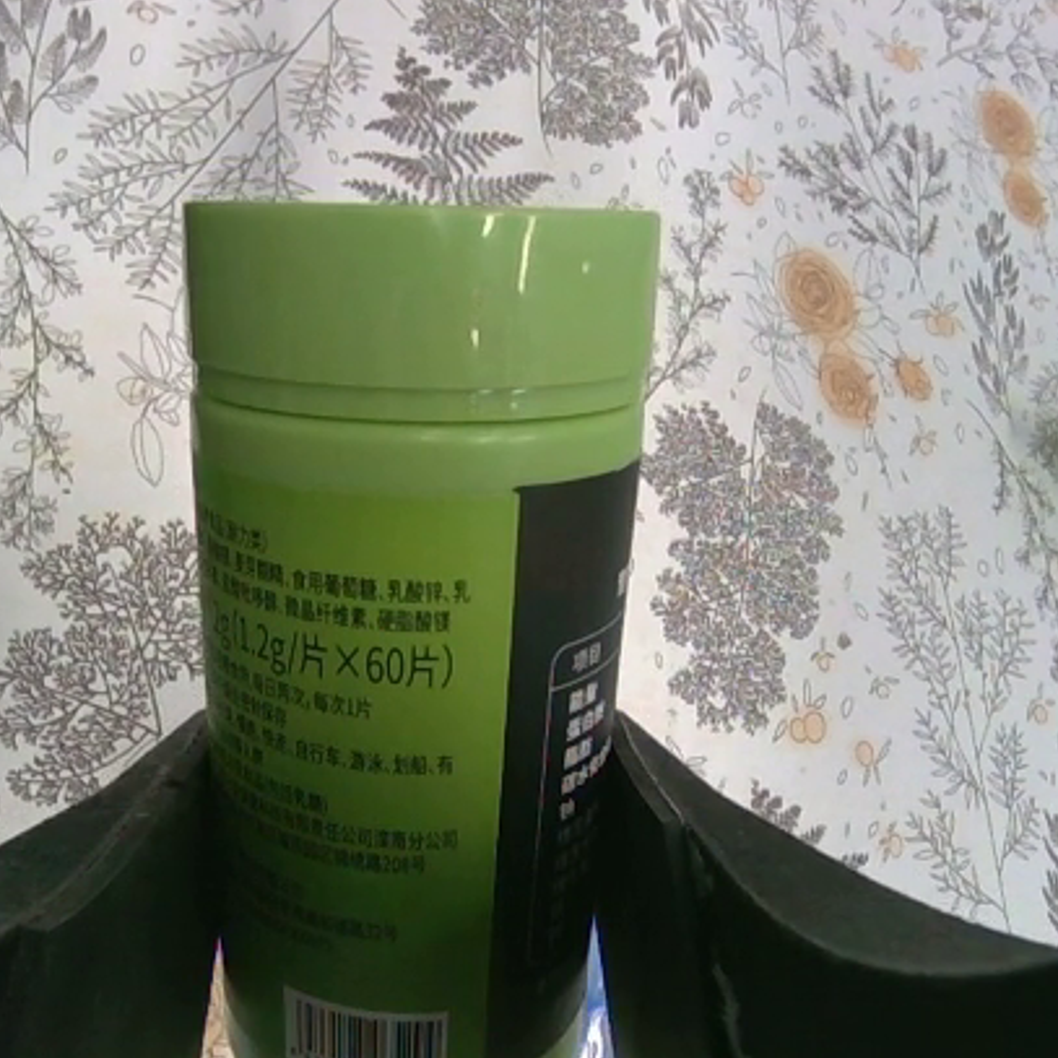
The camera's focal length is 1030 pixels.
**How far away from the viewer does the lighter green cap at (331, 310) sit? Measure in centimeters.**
approx. 8.8 cm

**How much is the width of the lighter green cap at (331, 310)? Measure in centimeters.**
approx. 1.8 cm

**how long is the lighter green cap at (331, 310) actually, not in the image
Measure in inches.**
approx. 1.8 in

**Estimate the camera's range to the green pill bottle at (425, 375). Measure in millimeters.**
approx. 89 mm

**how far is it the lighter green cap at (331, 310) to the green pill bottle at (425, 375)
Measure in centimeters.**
approx. 1.0 cm

